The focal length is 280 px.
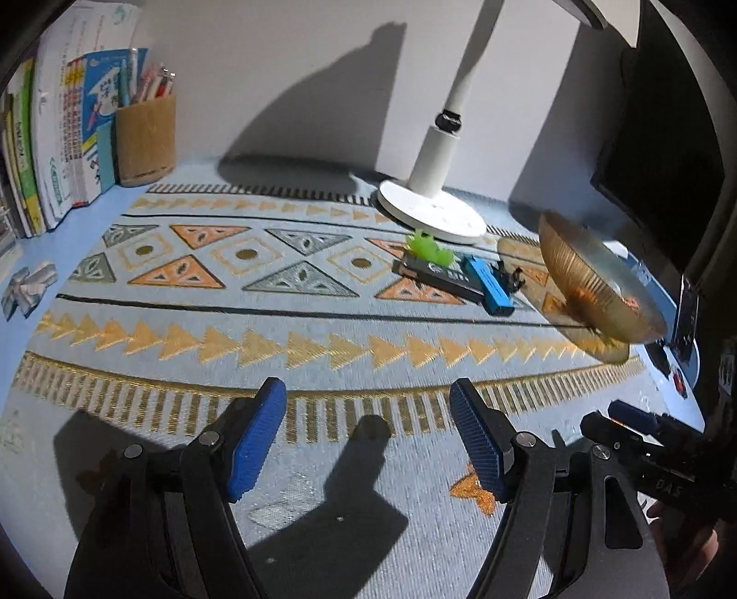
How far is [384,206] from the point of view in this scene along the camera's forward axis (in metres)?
0.332

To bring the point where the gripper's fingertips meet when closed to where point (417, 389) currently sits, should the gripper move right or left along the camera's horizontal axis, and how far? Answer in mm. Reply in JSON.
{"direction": "right", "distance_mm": 32}

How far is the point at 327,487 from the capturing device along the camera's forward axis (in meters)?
0.113

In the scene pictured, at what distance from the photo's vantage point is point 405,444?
13.8 centimetres

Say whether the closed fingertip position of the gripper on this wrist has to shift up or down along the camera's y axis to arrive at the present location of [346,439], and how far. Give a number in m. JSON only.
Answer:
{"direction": "down", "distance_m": 0.032}

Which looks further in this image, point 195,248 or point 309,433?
point 195,248

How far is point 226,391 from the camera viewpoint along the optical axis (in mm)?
133

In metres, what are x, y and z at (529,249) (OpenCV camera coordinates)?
(0.266, -0.094, 0.397)

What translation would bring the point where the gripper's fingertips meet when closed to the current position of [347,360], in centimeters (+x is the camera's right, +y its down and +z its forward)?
(-1.0, -0.3, 3.9)

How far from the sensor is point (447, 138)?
31.0 cm

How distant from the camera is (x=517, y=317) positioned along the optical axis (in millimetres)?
251

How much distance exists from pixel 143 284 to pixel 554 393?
33.5 cm

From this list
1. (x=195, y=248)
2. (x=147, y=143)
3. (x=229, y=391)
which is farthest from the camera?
(x=147, y=143)

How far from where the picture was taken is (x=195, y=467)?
0.058 meters

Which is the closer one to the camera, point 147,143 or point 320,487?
point 320,487

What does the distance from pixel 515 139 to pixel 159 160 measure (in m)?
0.564

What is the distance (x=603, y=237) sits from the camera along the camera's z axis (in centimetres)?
48.5

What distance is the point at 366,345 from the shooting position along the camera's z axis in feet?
0.596

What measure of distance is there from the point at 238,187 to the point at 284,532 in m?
0.345

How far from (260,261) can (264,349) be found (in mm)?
86

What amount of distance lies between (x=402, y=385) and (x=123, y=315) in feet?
0.635

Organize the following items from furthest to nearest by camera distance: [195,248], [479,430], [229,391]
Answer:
[195,248]
[229,391]
[479,430]

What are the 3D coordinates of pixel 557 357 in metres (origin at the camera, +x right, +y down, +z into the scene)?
(0.184, 0.048, 0.223)

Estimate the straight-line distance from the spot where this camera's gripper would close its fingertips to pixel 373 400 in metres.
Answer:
0.030

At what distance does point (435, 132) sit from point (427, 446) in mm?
354

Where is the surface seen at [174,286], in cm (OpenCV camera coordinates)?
(-13.8, -1.5, 17.2)
